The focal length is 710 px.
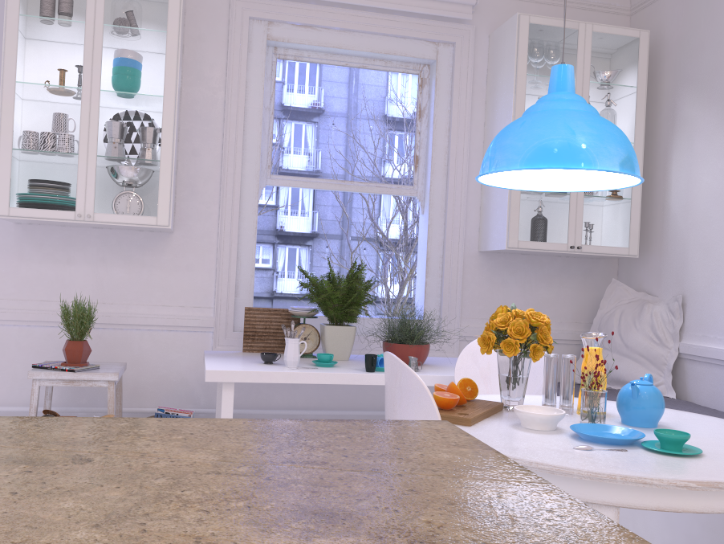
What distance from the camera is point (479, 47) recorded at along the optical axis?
14.2 feet

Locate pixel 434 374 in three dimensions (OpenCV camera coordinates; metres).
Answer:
(0.33, 0.46, 3.24)

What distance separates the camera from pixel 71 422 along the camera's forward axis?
33.9 inches

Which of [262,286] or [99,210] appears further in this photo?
[262,286]

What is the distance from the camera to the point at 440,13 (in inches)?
164

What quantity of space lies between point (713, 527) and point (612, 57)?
262 cm

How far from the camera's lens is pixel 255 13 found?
13.2ft

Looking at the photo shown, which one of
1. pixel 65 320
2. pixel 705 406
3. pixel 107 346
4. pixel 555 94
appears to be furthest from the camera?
pixel 107 346

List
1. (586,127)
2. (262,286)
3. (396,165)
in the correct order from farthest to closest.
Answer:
(262,286) > (396,165) > (586,127)

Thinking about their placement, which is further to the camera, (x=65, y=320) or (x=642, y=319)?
(x=642, y=319)

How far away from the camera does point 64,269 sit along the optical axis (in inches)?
149

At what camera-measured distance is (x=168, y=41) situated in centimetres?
353

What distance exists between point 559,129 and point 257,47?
2.29 meters

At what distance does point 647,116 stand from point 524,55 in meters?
0.94

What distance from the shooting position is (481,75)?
170 inches

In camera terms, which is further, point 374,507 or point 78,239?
point 78,239

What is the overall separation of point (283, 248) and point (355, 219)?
0.83m

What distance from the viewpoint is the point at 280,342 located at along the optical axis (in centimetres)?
374

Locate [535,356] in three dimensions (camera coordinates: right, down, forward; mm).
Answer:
(543, 263, 2236)

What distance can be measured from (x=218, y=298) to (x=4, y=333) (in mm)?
1131

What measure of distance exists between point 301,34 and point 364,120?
0.62 meters

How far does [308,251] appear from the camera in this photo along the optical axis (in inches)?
294

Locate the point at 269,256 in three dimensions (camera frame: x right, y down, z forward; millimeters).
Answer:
(-963, -158, 7370)
